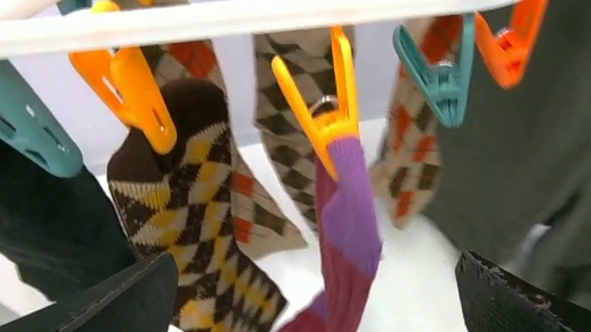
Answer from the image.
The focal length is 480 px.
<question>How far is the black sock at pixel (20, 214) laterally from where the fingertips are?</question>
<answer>left 15 centimetres</answer>
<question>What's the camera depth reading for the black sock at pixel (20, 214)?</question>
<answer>25 centimetres</answer>
